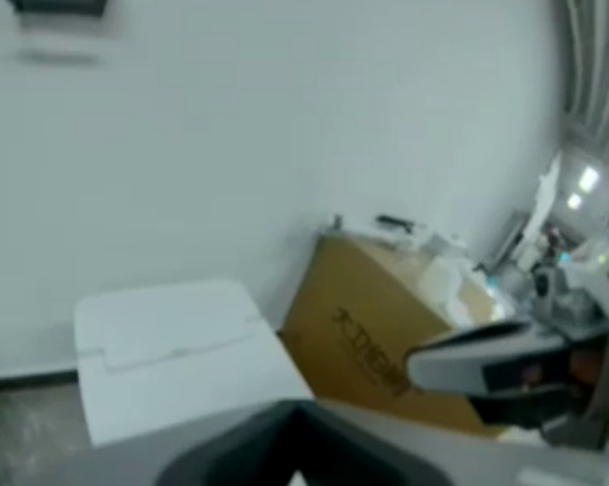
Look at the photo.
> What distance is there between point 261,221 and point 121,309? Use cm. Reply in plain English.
About 43.8 centimeters apart.
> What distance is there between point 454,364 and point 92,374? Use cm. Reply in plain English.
About 48.8 centimeters apart.
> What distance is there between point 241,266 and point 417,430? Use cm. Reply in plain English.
About 74.7 centimeters apart.
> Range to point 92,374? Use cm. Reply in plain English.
It's 29.7 centimeters away.
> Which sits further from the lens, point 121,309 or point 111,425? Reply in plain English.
Point 121,309, I'd say.
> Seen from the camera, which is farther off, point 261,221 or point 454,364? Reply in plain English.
Probably point 261,221.
